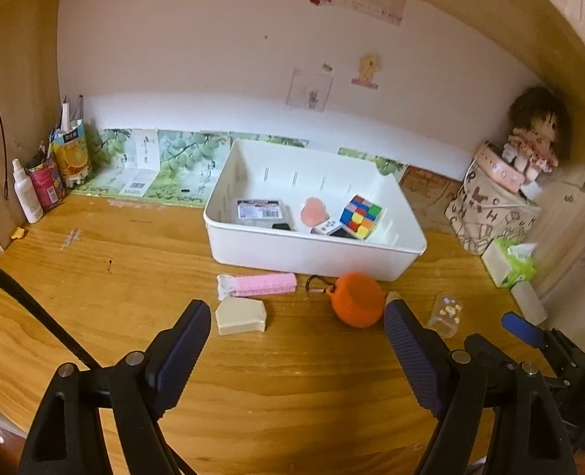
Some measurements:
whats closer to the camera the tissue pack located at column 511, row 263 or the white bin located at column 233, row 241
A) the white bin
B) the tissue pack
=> A
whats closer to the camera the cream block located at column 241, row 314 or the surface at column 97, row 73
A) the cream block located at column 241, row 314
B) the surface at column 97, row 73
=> A
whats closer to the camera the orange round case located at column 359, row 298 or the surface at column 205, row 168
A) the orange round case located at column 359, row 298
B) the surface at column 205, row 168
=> A
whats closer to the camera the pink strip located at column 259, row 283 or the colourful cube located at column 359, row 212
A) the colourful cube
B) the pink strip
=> B
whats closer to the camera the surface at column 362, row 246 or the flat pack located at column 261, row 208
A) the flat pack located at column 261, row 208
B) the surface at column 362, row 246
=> B
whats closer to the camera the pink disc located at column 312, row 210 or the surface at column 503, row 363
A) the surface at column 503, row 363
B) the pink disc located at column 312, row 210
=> A
